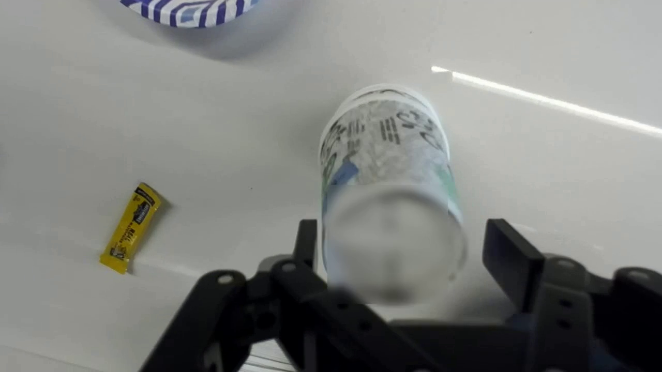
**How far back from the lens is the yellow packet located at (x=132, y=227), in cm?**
Roughly 35.9 cm.

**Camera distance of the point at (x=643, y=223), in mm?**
I'd estimate 308 mm.

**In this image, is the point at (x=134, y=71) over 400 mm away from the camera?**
No

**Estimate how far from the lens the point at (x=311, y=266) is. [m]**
The point at (x=311, y=266) sits about 0.128 m away.

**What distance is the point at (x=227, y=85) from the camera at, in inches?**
11.8 in, roughly.

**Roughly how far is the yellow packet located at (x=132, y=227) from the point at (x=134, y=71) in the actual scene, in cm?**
I get 14.5 cm.

